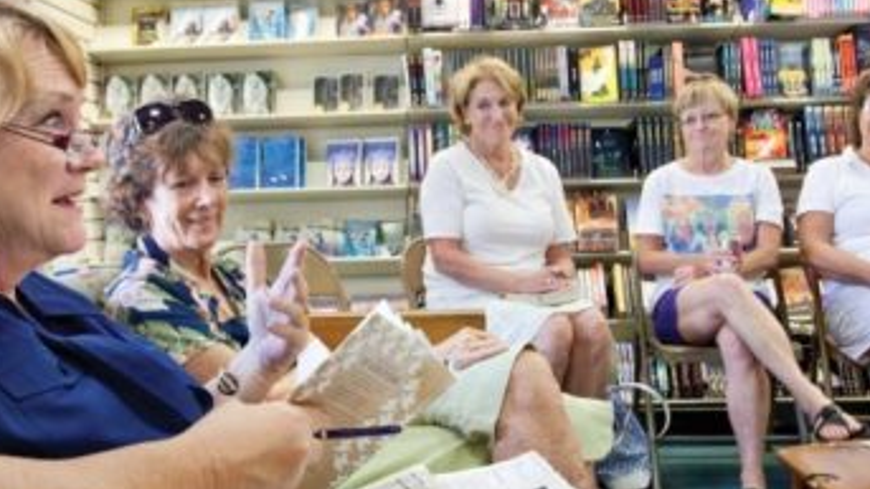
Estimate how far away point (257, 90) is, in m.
4.12
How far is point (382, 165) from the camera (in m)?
4.07
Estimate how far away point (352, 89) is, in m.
4.14
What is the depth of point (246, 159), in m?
4.11
